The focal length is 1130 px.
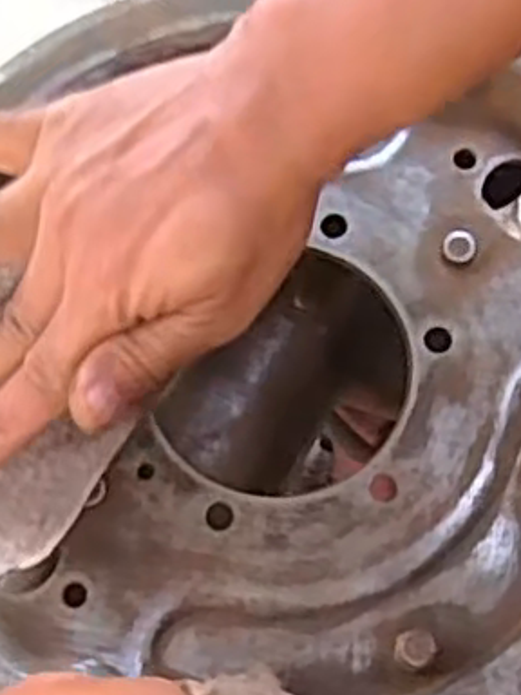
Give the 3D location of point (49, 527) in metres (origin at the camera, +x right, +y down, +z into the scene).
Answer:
(-0.070, 0.060, 0.375)

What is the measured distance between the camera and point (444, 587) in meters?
0.374

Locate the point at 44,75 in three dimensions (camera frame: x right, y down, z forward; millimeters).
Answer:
(-79, -99, 431)

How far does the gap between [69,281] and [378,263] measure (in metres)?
0.113

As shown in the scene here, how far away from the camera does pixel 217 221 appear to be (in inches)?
14.11

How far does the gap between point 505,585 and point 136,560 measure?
0.412ft

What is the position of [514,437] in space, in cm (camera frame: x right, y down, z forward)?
(8.9, 3.1, 39.1)

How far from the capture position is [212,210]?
358mm

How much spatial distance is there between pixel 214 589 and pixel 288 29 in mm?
179

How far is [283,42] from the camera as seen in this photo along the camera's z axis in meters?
0.353

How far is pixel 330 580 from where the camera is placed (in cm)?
37.4

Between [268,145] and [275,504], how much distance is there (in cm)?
11.8

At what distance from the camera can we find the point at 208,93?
36.2 centimetres

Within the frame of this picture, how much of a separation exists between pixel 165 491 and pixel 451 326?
0.117m

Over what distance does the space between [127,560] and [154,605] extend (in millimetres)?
18

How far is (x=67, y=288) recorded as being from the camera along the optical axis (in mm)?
369

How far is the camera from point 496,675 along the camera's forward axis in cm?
35.0

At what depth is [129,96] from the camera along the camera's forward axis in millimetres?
382
